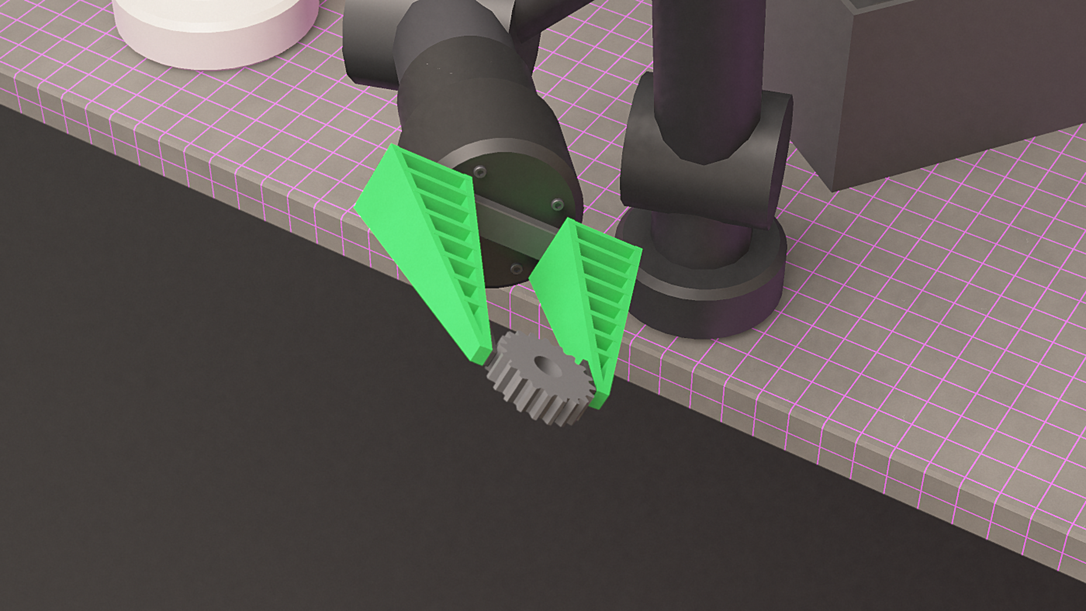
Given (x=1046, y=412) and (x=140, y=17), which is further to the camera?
(x=140, y=17)

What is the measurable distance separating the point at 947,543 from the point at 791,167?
3.306 ft

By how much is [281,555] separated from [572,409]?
4.695 feet

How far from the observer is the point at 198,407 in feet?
7.368

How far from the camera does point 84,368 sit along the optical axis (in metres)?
2.288

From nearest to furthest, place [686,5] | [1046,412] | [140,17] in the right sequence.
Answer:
[686,5] < [1046,412] < [140,17]

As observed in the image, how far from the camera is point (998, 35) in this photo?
1145 mm

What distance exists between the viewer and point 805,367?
42.33 inches

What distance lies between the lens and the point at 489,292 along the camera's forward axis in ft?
3.698

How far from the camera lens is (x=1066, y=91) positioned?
1.196 metres

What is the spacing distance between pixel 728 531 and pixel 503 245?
1.356 m

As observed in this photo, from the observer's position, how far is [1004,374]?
107.2cm

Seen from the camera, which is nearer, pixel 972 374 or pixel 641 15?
pixel 972 374

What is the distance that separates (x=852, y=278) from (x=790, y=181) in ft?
0.278

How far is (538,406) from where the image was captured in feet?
2.311

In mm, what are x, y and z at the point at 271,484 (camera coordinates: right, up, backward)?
(-277, -183, -2167)

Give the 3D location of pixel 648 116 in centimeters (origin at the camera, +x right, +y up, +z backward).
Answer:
(5.2, 9.2, -103.0)

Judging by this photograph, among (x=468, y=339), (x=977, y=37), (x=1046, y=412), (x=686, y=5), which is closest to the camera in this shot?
(x=468, y=339)

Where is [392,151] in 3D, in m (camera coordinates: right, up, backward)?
(-0.055, 0.056, -0.770)

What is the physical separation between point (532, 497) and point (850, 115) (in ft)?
3.514

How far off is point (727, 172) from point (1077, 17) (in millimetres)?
263

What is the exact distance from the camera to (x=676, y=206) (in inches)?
41.13
